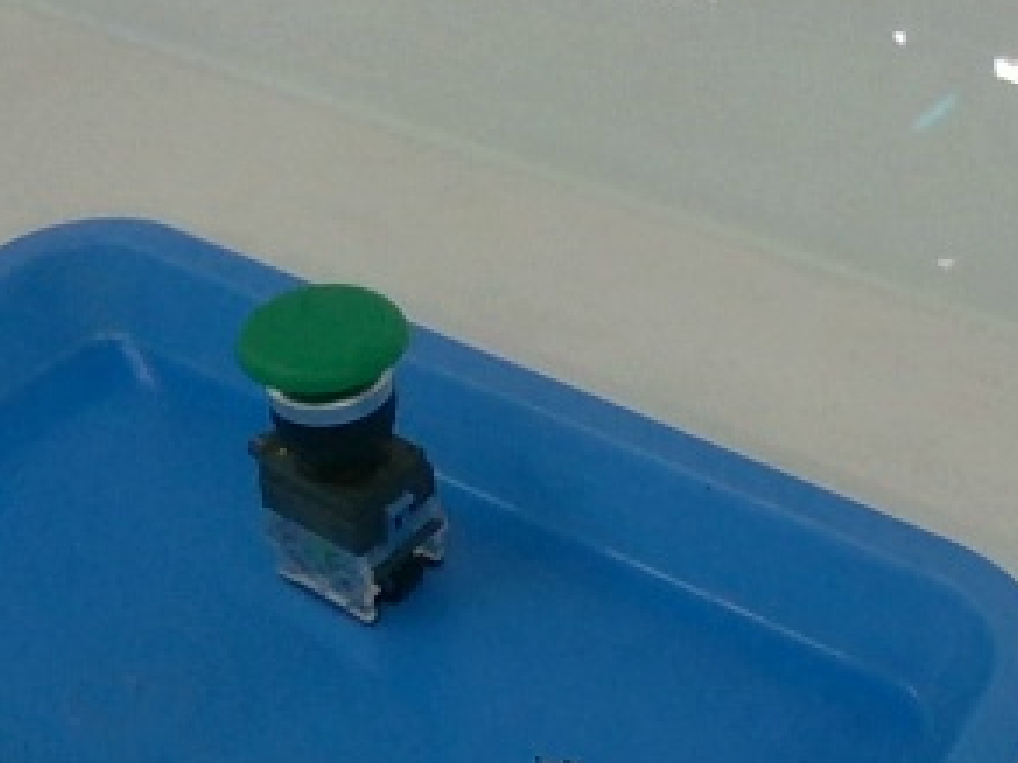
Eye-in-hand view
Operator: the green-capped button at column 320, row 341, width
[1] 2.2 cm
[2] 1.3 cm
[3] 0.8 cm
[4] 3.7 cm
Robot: 4
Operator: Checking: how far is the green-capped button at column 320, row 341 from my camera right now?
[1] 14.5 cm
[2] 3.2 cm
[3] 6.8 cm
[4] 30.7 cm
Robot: 4
